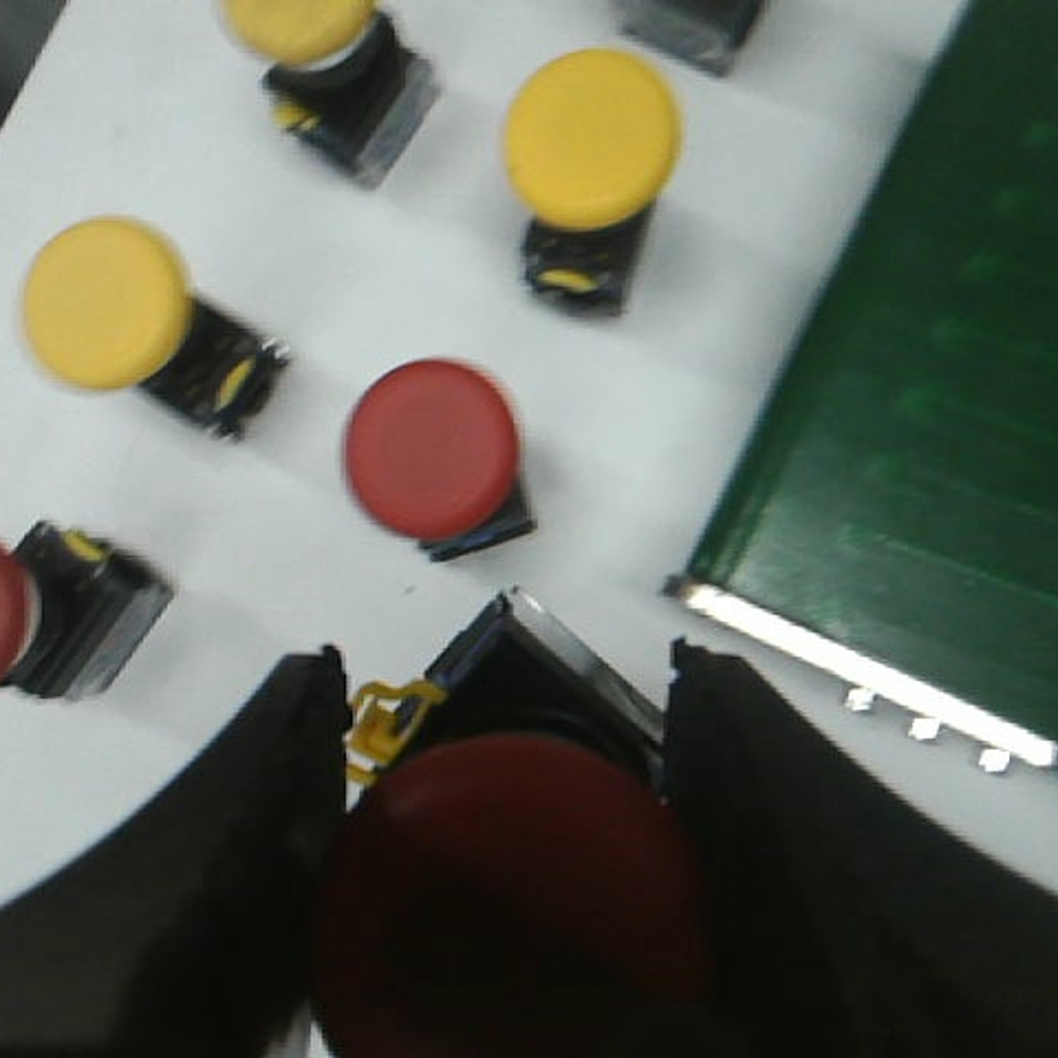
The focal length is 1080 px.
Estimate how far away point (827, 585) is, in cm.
22.1
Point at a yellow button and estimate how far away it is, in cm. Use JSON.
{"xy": [594, 131], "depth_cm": 23.0}
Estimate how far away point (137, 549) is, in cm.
31.2
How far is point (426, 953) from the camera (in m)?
0.09
